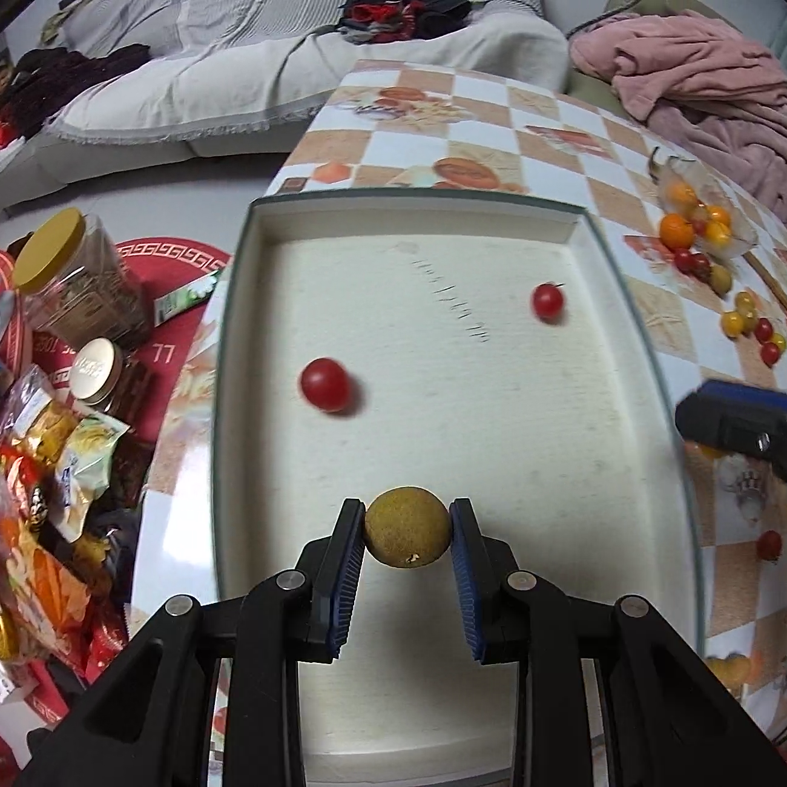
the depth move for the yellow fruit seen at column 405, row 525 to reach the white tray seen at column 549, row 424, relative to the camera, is farther
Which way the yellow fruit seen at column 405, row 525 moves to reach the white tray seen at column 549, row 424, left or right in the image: right.
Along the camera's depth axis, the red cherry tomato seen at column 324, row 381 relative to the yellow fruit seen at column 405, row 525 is farther.
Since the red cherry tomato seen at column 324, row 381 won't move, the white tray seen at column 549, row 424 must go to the left in the image to meet it.
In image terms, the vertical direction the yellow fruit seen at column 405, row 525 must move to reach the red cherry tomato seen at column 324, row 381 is up.
